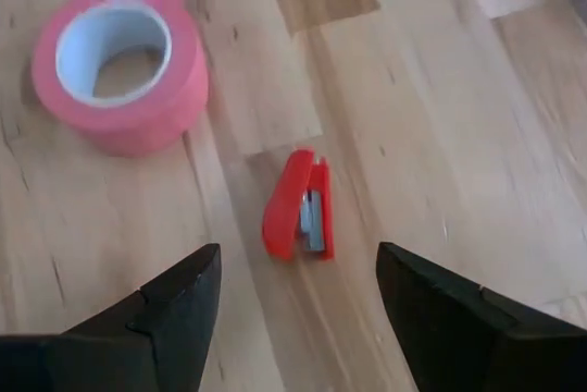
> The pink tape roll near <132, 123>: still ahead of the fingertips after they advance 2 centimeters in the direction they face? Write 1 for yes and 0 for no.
1
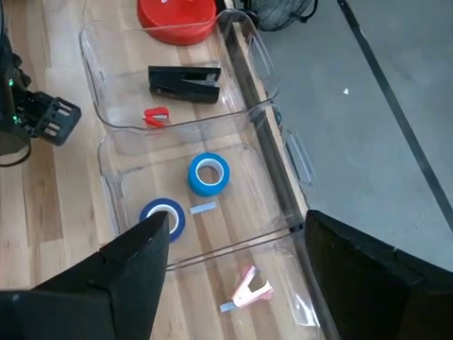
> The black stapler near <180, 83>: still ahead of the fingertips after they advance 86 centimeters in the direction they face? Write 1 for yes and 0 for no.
0
